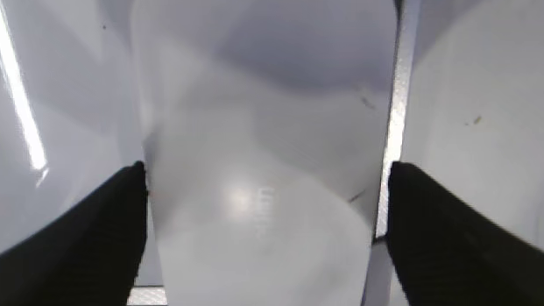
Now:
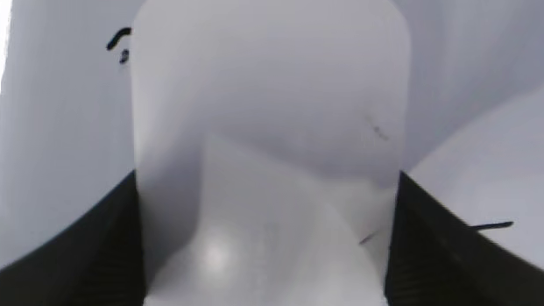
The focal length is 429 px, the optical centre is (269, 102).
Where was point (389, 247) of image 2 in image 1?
moved
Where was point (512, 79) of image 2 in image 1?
out of view
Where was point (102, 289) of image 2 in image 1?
on the gripper
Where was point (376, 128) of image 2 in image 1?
moved
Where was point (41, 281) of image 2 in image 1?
on the gripper
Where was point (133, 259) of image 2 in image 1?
on the gripper
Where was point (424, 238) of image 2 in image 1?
on the gripper
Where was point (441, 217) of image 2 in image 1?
on the gripper
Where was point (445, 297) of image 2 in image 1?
on the gripper
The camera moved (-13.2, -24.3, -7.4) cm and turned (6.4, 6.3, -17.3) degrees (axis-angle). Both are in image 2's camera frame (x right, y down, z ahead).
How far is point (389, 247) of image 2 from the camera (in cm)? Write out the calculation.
Match in image 1: it moved, so can't triangulate
Depth ≈ 10.3 cm
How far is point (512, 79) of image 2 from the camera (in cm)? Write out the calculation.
Match in image 1: out of view, so can't triangulate
Depth ≈ 12.0 cm
